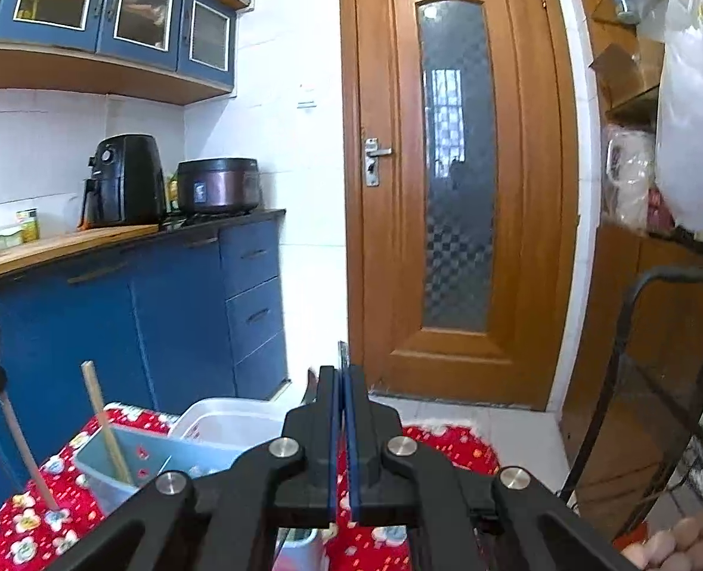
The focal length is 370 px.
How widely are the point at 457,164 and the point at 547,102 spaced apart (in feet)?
1.387

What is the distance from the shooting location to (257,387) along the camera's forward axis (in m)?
1.388

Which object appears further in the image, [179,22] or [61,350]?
[179,22]

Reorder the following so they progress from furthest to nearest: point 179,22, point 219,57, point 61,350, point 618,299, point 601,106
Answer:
point 219,57 > point 179,22 > point 601,106 > point 618,299 > point 61,350

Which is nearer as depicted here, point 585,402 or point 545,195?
point 585,402

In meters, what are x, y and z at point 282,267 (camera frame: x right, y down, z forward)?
(-0.288, -0.074, 1.520)

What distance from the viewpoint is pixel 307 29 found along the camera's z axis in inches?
48.07

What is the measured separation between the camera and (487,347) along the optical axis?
53.02 inches

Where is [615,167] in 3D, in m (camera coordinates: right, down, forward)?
(0.792, -0.348, 0.844)

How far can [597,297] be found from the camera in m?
0.964

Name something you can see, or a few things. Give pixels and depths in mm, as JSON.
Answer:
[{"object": "box", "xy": [145, 459], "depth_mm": 255}, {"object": "wooden door", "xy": [455, 167], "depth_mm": 1227}]

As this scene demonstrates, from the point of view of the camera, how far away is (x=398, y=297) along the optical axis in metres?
1.407

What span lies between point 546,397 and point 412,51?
1.454 meters

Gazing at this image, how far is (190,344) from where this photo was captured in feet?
3.256

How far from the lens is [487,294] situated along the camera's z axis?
1.313 m

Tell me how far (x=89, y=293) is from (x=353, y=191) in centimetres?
98.0

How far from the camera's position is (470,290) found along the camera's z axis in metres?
1.329

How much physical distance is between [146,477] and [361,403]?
0.284 m
